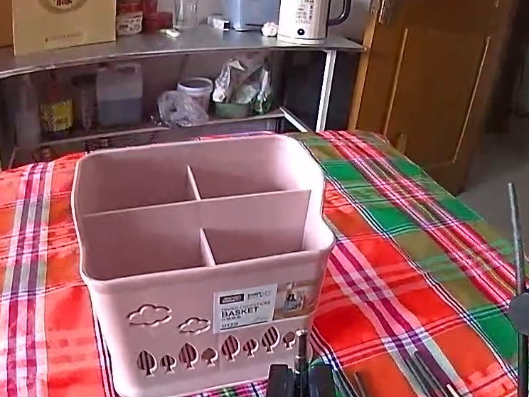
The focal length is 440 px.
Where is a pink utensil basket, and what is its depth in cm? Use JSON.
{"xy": [203, 242], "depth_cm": 26.0}
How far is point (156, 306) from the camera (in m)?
0.23
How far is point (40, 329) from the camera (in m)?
0.30
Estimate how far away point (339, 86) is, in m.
1.35
